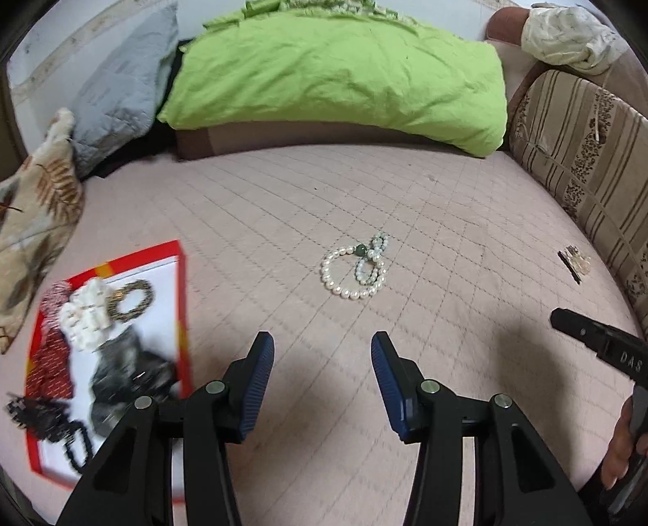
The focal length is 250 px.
the surface at column 392, row 143 distance from lens - 0.497 m
estimated 3D distance, the surface at column 146, row 143 to the surface at column 174, row 190 - 0.240 m
line length the surface at column 182, row 374 to the surface at column 392, row 143 - 0.547 m
